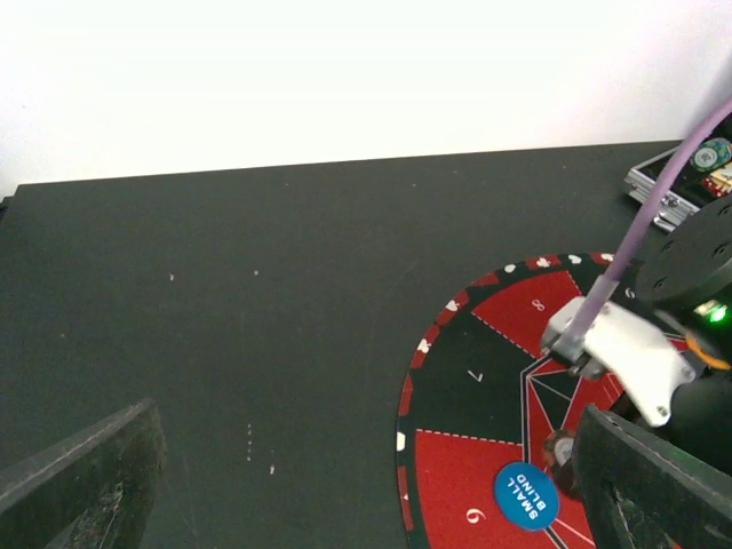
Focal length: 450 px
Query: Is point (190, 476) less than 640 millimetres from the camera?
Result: yes
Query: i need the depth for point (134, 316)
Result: approximately 422 millimetres
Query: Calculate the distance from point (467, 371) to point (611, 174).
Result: approximately 412 millimetres
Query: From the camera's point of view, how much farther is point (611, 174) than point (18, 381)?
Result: approximately 259 millimetres
